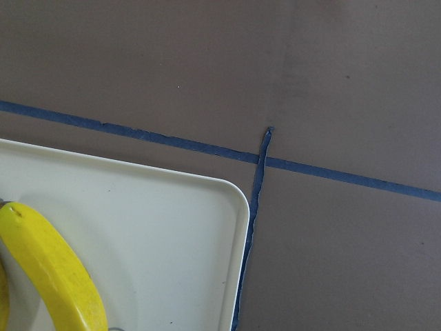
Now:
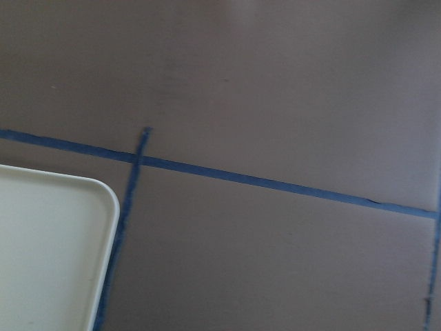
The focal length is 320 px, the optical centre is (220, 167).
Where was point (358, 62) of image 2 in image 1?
out of view
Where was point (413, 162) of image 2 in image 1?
out of view
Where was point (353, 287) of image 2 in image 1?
out of view
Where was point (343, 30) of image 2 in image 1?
[436, 23]
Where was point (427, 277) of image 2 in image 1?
out of view
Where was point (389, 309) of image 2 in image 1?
out of view
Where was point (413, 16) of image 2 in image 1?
out of view
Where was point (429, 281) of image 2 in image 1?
out of view
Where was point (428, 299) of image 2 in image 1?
out of view
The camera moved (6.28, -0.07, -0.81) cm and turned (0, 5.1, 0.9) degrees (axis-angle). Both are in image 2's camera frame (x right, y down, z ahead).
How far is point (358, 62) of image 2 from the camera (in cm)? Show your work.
Same point in image 1: out of view, so can't triangulate
Depth: about 40.4 cm
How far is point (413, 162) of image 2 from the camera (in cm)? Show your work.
Same point in image 1: out of view, so can't triangulate
Depth: about 40.6 cm
